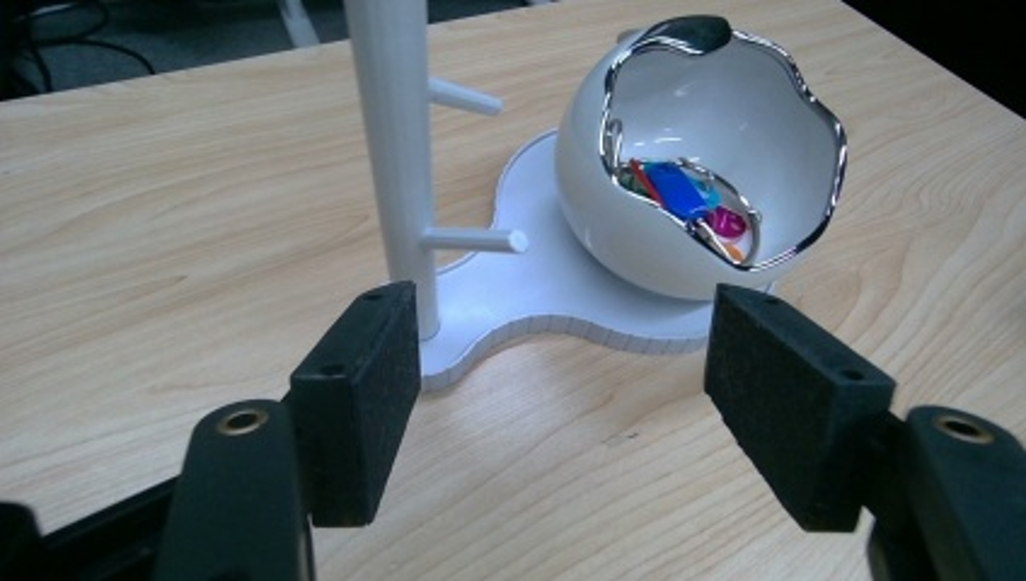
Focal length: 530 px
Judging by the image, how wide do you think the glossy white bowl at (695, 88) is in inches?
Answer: 4.7
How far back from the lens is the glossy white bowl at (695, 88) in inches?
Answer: 11.1
